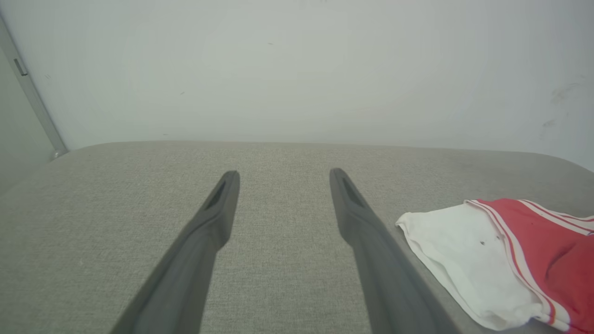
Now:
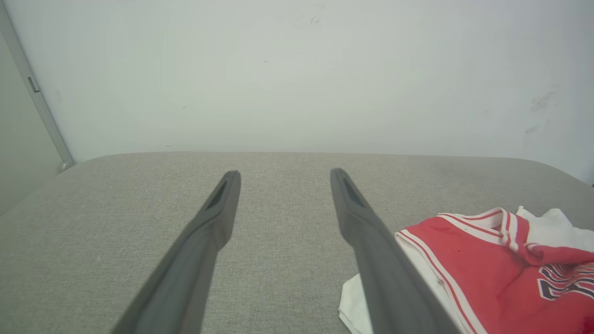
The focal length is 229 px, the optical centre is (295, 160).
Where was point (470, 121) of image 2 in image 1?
[487, 112]
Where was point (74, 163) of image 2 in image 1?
[67, 151]
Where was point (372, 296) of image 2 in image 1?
on the gripper
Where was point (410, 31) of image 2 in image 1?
[428, 12]
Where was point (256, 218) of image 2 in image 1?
[260, 217]
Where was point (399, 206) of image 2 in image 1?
[419, 205]
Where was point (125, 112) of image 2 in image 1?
[119, 98]
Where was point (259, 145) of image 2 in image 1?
[262, 135]
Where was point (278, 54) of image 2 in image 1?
[283, 36]
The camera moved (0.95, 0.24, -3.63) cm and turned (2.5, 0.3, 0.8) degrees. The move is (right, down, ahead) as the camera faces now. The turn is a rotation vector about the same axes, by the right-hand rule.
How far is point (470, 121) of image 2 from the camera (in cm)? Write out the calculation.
In image 1: (487, 112)
Lens distortion: too large to triangulate
Depth by eye ≈ 66.0 cm
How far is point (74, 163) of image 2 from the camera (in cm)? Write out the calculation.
In image 1: (67, 151)
Lens distortion: too large to triangulate
Depth by eye ≈ 62.9 cm
